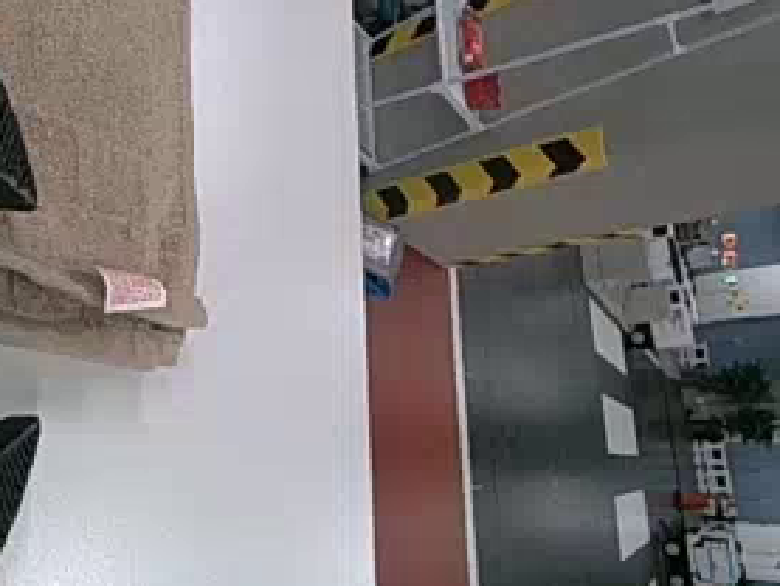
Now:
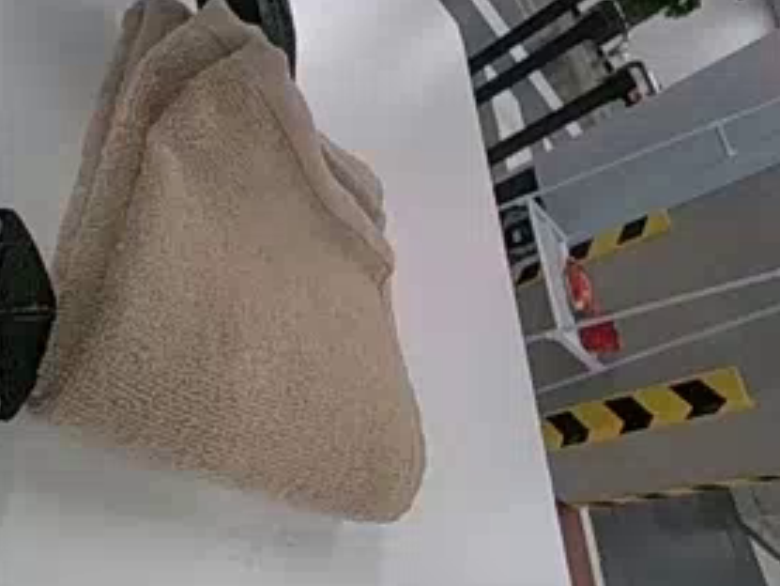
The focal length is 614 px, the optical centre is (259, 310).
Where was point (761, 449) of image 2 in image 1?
[607, 207]
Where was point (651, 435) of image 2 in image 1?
[516, 194]
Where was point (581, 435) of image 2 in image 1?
[454, 195]
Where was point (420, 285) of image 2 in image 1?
out of view
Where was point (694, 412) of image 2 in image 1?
[556, 171]
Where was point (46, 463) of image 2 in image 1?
out of view
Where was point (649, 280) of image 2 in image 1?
[539, 34]
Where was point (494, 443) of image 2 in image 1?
[293, 104]
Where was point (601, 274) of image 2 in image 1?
[494, 28]
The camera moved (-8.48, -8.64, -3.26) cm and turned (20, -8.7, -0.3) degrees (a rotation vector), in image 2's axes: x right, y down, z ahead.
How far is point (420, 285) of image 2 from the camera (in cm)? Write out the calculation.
In image 1: out of view, so can't triangulate
Depth ~ 45.1 cm
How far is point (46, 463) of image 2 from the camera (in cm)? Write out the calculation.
In image 1: out of view, so can't triangulate
Depth ~ 20.9 cm
